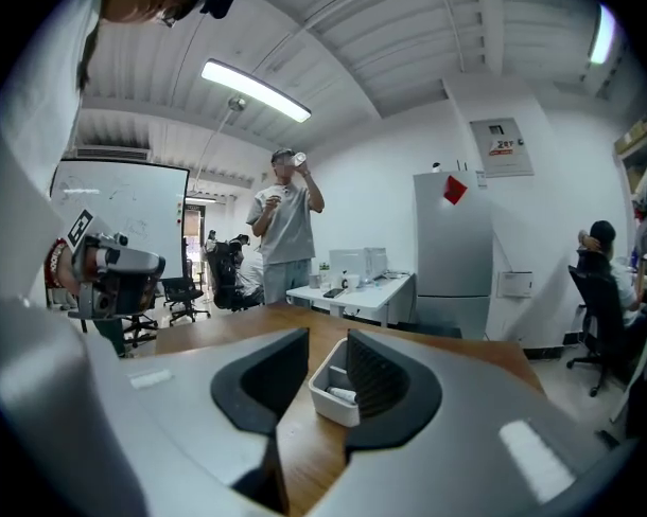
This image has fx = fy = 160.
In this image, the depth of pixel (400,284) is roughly 102 cm.
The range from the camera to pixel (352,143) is 192 cm.
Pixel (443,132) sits 116 cm from the camera.
